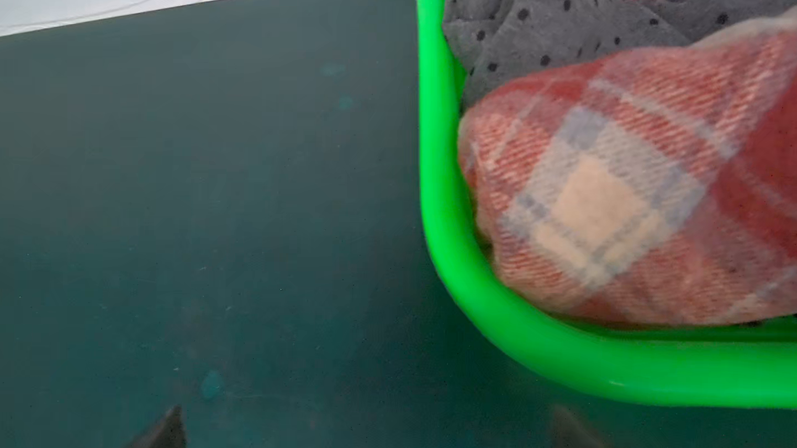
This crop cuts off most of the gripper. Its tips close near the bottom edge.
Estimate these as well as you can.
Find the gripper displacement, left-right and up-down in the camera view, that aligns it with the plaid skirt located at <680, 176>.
Adjust 9.7 centimeters right and 5.1 centimeters up.

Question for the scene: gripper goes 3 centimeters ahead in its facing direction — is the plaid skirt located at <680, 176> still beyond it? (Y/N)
Y

